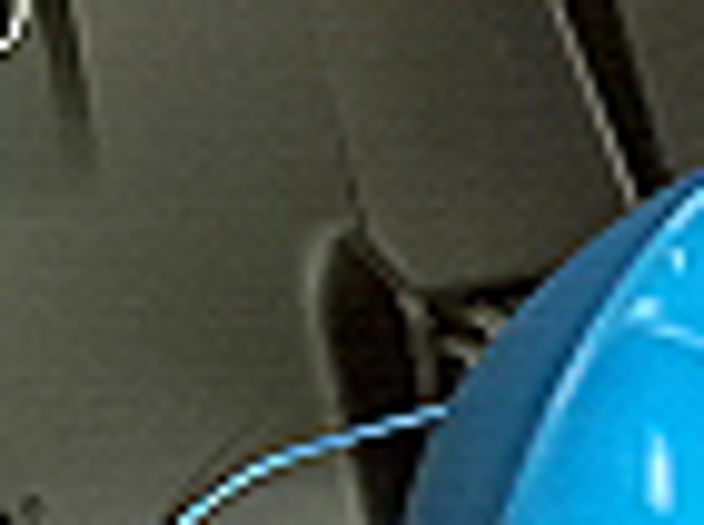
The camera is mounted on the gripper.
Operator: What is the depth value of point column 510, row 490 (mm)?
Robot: 127 mm.
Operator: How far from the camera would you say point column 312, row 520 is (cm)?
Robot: 41 cm.
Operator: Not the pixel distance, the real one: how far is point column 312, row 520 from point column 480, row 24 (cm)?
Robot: 31 cm.
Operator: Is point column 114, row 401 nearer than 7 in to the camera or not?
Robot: No.
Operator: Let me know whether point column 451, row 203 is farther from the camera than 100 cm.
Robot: No.
